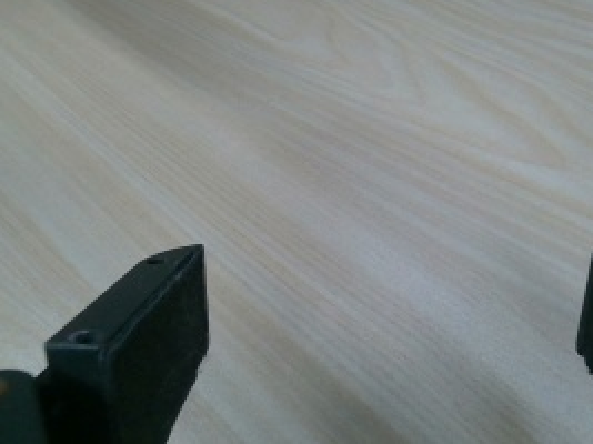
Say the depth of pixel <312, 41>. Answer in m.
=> 0.21 m
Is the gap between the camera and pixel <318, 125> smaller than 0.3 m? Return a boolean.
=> True
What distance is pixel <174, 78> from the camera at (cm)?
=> 21 cm
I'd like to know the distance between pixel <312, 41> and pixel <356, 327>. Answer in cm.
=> 13 cm
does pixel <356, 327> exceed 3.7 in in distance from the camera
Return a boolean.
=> True
